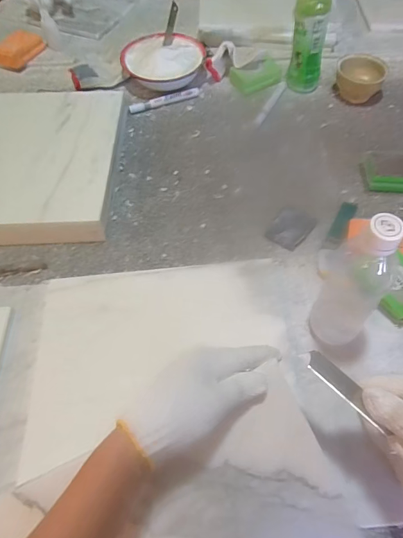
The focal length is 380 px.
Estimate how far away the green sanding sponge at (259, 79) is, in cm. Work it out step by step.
Opposite edges: (230, 83), (282, 70)
True size ≈ 10.9 cm
Size in pixels = √((282 - 230)² + (83 - 70)²) = 54 px
Depth = focal length · true size / size in pixels = 380 · 10.9 / 54 = 76.7 cm
